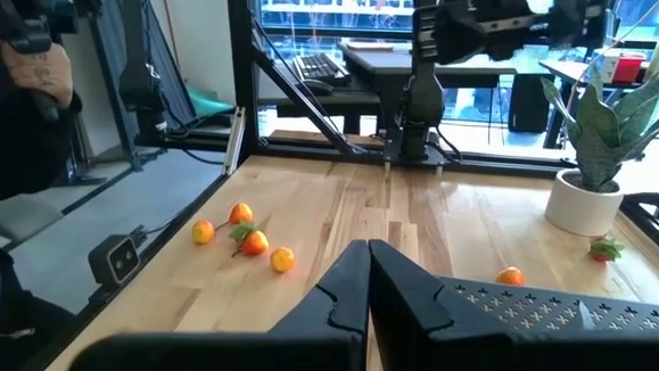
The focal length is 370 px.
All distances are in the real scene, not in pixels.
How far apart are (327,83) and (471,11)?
0.758m

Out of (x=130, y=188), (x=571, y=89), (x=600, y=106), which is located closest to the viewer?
(x=600, y=106)

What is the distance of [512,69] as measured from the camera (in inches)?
42.60

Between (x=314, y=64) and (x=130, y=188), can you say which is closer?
(x=314, y=64)

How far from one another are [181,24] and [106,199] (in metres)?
1.892

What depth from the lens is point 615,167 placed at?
521mm

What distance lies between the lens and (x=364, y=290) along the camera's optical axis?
0.236 feet

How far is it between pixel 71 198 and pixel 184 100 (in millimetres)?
1396

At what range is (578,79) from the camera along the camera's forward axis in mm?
2092

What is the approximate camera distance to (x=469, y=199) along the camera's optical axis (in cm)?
66.0

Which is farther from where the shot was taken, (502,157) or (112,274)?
(502,157)

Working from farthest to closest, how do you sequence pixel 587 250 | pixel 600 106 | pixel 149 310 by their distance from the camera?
pixel 587 250, pixel 600 106, pixel 149 310

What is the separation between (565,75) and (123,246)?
8.521 ft

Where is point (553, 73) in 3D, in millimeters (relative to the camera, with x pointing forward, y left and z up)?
(2375, -1480, 740)

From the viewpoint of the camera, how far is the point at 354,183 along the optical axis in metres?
0.715

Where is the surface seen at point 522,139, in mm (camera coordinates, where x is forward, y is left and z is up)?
(3276, -1753, 417)

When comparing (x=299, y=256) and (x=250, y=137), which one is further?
(x=250, y=137)

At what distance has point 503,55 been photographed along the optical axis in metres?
0.385

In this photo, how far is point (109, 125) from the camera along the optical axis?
2.822m

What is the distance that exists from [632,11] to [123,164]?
13.952 feet

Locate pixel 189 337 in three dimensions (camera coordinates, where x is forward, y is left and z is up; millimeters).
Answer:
(35, 13, -14)

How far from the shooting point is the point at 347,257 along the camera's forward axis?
0.295ft

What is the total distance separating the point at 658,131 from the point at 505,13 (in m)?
0.291
